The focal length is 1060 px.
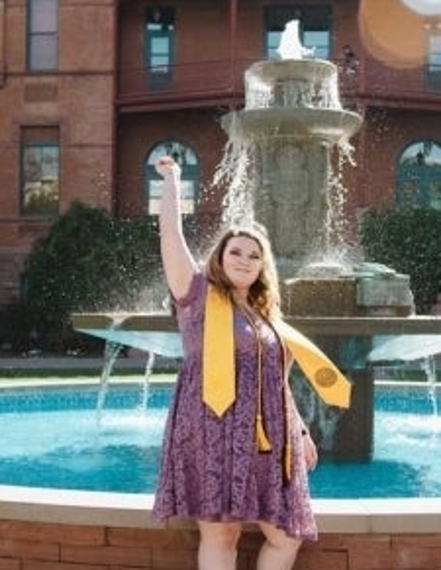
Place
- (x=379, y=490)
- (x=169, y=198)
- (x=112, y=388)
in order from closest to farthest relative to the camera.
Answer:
(x=169, y=198), (x=379, y=490), (x=112, y=388)

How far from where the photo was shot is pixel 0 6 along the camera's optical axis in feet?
94.2

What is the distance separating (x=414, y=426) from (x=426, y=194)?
17994 millimetres

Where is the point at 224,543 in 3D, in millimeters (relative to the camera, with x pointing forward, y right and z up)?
(4773, 18, -1127)

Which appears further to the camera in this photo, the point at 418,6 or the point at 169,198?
the point at 418,6

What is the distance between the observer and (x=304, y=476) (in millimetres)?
4862

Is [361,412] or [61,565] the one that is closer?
[61,565]

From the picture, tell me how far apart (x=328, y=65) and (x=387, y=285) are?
133 inches

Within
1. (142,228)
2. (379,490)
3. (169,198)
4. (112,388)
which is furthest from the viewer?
(142,228)

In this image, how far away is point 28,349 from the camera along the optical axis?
2635 cm

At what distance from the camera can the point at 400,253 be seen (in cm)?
2549

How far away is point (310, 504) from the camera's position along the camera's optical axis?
498 cm

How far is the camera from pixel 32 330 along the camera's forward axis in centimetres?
2655

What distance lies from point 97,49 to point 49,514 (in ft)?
80.1

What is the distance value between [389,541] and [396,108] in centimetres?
2390

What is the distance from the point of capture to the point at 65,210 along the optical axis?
2834cm

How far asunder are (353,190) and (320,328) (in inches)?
764

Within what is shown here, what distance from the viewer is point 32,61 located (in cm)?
2893

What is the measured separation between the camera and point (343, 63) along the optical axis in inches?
1069

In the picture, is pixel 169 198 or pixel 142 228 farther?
pixel 142 228

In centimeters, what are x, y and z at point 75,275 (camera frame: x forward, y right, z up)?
(2610, -355, 26)

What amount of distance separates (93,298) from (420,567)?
2119 centimetres

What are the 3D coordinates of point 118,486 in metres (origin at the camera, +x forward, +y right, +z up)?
(7.77, -0.73, -1.43)
